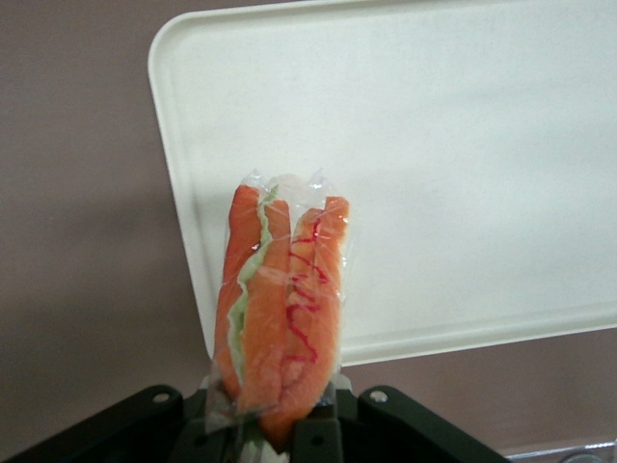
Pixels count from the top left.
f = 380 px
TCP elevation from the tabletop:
0.132 m.
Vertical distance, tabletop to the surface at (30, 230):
0.000 m.
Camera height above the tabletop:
0.276 m.
